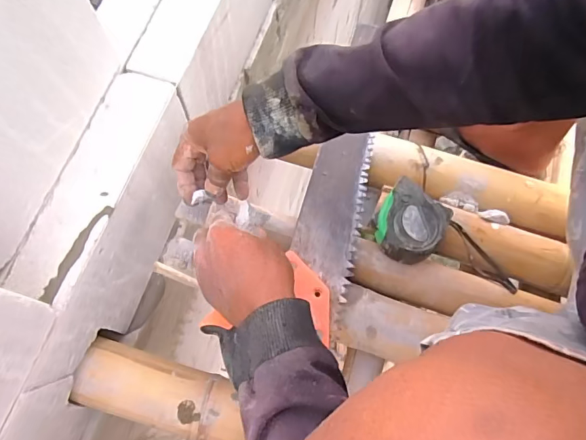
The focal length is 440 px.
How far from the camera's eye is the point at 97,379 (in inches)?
21.46

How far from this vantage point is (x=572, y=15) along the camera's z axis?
0.261 meters

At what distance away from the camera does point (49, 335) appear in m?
0.438

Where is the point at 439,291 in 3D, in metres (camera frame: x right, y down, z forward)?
(0.162, 0.079, 0.485)

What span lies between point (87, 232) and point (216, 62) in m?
0.333

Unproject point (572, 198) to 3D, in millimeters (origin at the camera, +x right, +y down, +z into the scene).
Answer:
(254, -19, 397)

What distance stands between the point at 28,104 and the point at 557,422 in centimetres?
48.1

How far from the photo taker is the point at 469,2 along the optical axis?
1.030 feet

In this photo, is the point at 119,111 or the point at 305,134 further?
the point at 119,111

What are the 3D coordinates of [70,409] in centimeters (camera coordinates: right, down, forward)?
(-27.5, 23.5, 53.8)

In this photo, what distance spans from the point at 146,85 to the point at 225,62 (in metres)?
0.197

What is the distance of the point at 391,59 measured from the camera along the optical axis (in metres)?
0.335

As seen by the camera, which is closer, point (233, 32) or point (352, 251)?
point (352, 251)

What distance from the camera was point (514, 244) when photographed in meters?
0.512

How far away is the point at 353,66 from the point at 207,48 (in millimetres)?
329

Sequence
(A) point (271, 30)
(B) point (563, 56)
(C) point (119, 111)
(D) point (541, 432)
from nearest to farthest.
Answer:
(D) point (541, 432) < (B) point (563, 56) < (C) point (119, 111) < (A) point (271, 30)

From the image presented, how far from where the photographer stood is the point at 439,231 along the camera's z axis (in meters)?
0.472

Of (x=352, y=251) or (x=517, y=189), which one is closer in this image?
(x=352, y=251)

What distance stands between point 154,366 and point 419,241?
36.5cm

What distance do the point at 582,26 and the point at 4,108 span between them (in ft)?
1.502

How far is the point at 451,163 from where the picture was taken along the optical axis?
21.36 inches

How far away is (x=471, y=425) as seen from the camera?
102 mm

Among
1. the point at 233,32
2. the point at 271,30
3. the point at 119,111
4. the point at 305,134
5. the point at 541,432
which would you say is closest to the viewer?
the point at 541,432
